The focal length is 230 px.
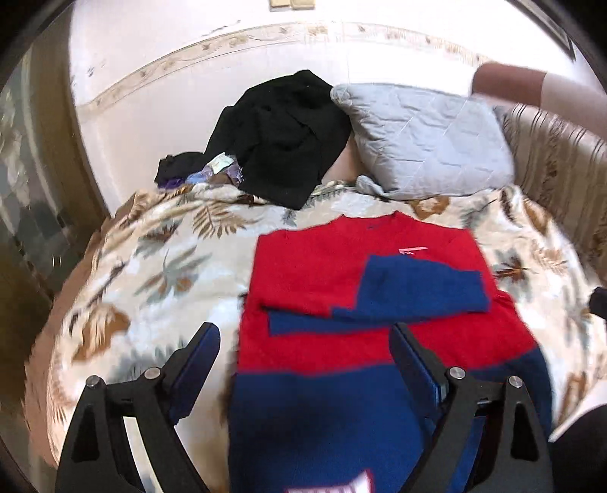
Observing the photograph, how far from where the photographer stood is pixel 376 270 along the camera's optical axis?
0.964ft

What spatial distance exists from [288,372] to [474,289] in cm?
26.8

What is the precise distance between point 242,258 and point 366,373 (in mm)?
259

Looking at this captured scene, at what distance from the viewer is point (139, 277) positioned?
363mm

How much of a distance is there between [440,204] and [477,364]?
0.38m

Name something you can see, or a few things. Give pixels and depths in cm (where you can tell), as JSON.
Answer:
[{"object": "wall", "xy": [228, 57]}, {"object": "grey quilted pillow", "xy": [425, 140], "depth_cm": 44.8}, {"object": "leaf-patterned blanket", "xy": [152, 266], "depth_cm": 38.3}]

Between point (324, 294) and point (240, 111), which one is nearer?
point (324, 294)

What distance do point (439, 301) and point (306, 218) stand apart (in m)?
0.30

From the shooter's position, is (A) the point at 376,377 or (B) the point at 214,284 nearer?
(A) the point at 376,377

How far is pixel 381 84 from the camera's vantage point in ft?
1.50

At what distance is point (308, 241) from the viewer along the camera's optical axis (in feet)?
1.25

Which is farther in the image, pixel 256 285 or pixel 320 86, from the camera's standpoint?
pixel 320 86

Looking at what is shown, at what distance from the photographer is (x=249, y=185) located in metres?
0.53

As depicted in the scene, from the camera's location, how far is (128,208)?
0.52 m

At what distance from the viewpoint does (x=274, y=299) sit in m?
0.27

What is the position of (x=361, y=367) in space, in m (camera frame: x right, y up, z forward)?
(0.060, -0.109, 0.216)

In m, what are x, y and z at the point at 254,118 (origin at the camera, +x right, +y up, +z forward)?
(-0.134, 0.401, 0.555)

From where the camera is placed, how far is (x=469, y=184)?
1.500 feet
